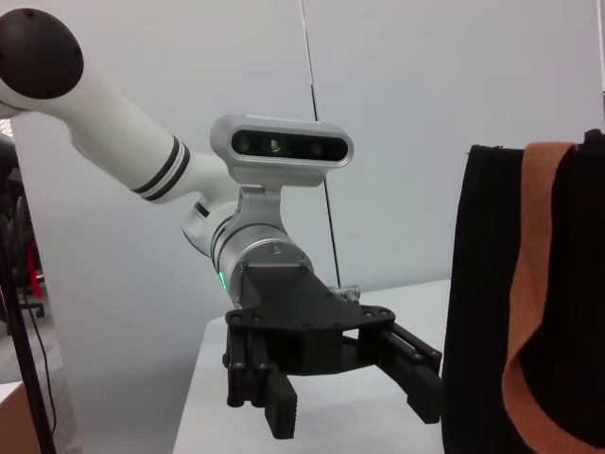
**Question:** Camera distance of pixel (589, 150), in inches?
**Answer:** 10.8

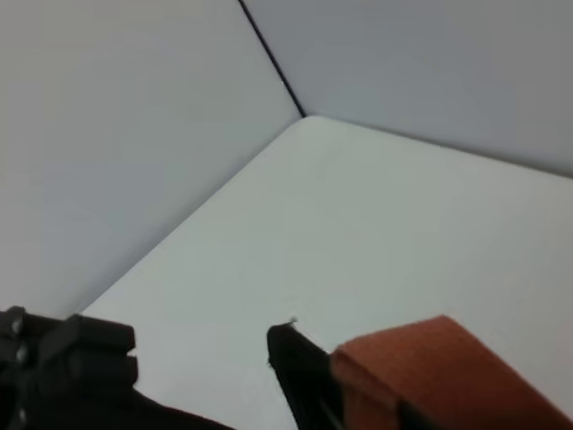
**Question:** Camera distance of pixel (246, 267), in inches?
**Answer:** 24.6

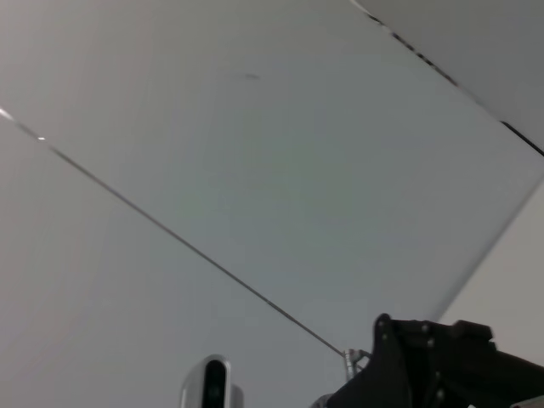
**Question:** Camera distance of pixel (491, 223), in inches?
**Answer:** 29.6

